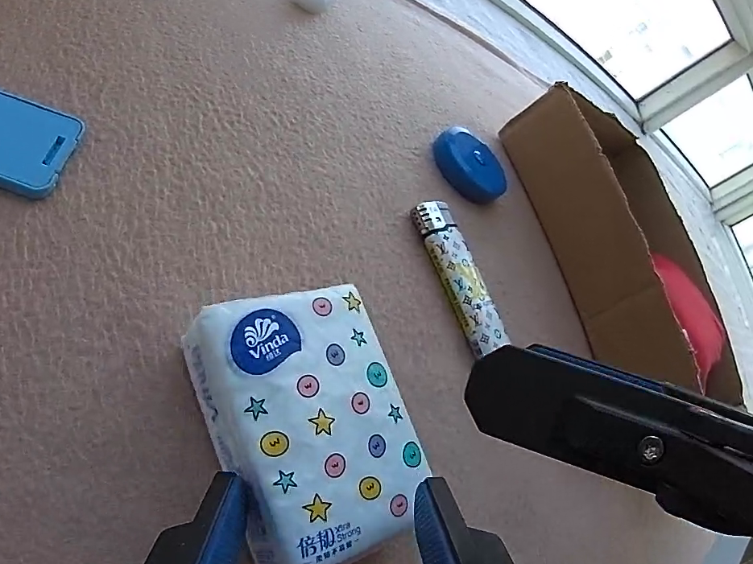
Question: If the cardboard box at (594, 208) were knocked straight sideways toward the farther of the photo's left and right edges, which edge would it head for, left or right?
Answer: Left.

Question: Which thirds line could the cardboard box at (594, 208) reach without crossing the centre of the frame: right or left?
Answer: Right.

